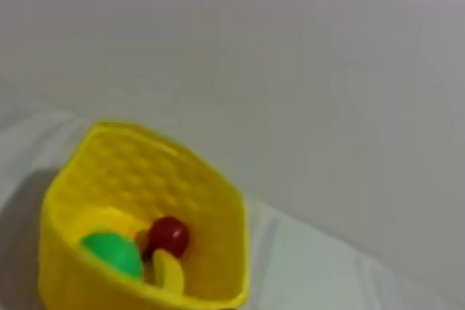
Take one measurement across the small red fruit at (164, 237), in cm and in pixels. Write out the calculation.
Actual size ≈ 4.7 cm
Edges: (147, 238), (189, 236)
Size in pixels = √((189 − 147)² + (238 − 236)²) = 42 px
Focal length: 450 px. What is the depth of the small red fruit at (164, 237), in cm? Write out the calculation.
Depth = focal length × actual size ÷ size in pixels = 450 × 4.7 ÷ 42 = 50.4 cm
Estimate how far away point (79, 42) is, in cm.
59.2
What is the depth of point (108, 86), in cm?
62.9
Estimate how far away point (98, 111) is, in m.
0.651
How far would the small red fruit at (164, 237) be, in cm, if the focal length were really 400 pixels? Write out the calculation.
Depth = focal length × actual size ÷ size in pixels = 400 × 4.7 ÷ 42 = 44.8 cm
